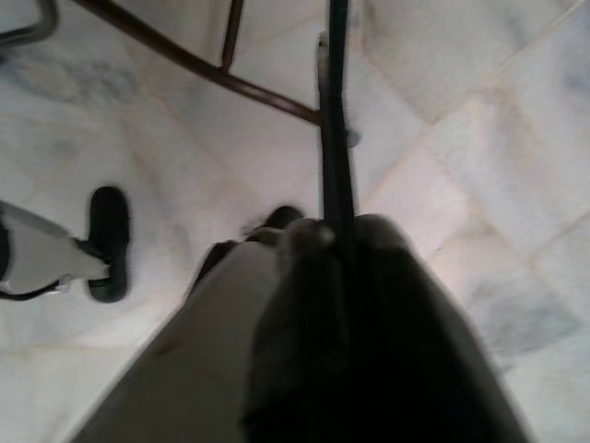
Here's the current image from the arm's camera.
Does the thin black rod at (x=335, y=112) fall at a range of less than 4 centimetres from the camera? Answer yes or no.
No.
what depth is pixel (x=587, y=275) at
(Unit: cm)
About 59.7 centimetres.
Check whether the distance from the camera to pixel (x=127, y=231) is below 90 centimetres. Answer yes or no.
Yes.
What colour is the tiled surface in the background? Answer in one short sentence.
The tiled surface is mostly pale white and grey.
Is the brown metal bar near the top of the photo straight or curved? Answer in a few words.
Gently curved
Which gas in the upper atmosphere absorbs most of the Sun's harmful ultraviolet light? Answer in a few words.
Ozone
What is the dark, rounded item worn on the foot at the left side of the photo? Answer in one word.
Shoe
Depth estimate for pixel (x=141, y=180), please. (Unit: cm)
About 62.0 centimetres.
